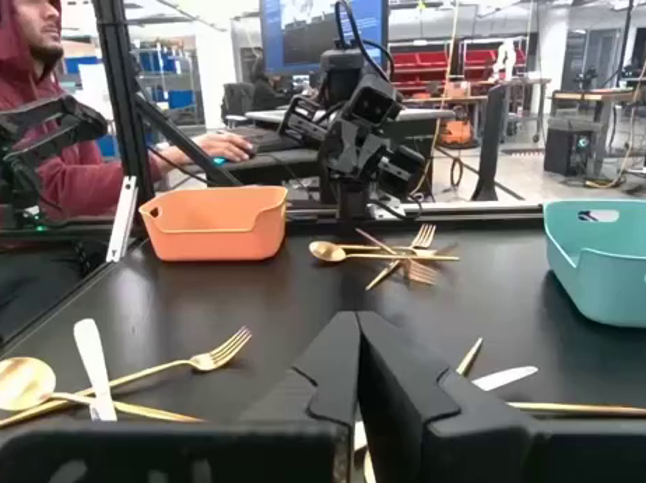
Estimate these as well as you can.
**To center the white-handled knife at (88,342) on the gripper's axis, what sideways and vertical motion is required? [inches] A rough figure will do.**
9 inches left / 7 inches down

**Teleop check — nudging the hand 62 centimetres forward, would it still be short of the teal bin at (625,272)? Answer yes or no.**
no

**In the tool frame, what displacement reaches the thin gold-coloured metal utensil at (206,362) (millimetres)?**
112 millimetres left / 180 millimetres down / 251 millimetres forward

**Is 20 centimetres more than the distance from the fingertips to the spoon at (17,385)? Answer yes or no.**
no

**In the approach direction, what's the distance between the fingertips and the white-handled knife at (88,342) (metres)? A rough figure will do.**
0.26 metres

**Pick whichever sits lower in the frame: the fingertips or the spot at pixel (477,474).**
the spot at pixel (477,474)

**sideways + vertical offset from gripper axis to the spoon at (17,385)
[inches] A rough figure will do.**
11 inches left / 7 inches down

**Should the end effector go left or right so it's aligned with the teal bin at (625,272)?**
right

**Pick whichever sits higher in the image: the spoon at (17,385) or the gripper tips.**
the gripper tips

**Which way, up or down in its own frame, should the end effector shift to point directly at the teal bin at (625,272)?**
down

